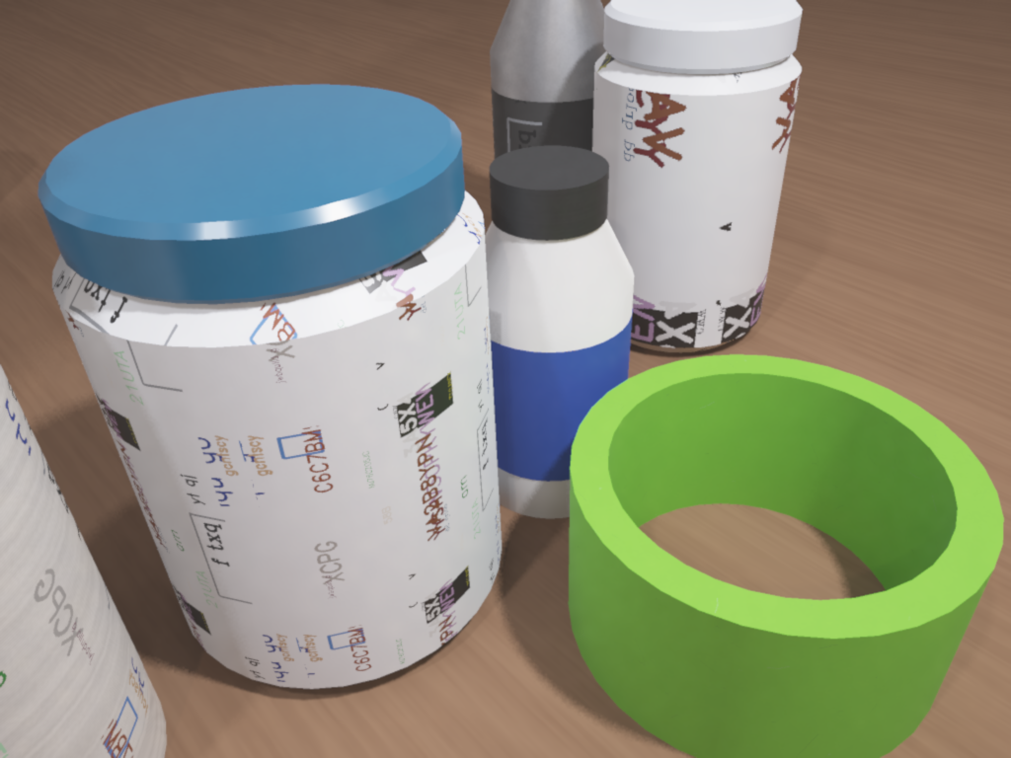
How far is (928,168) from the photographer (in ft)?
1.49

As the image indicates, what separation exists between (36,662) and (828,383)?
0.612ft

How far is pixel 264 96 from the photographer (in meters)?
0.19

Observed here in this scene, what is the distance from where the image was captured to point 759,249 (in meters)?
0.29

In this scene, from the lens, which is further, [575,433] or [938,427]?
[575,433]

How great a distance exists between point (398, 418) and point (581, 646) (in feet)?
0.28

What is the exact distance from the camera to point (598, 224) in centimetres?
20.4

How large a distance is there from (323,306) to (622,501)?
0.11 meters

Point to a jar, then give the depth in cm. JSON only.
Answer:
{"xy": [695, 157], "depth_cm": 26.3}

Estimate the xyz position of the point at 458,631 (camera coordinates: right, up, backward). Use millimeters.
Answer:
(-12, -63, -205)

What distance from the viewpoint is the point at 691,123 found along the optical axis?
258 mm

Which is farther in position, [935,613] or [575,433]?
[575,433]

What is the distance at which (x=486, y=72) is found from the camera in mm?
642

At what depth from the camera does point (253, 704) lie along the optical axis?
0.20 metres

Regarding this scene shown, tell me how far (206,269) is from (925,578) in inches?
5.71

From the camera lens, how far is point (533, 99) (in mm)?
314

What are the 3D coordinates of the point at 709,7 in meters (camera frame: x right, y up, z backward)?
(0.065, 0.118, -0.261)

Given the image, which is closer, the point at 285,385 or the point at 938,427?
the point at 285,385
